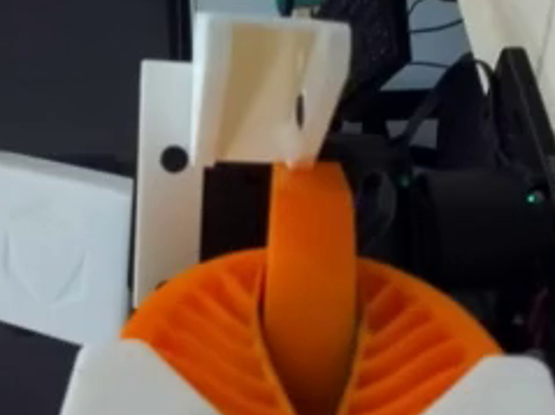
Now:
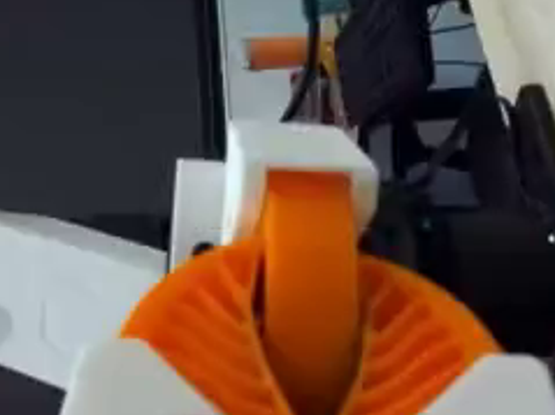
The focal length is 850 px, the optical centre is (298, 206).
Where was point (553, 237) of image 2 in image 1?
[533, 197]
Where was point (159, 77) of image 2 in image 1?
[129, 67]
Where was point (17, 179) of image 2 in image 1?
out of view
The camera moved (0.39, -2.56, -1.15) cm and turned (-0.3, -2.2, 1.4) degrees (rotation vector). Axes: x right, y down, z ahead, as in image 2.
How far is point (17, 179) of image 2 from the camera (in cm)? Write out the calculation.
Match in image 1: out of view, so can't triangulate
Depth by eye ≈ 216.1 cm
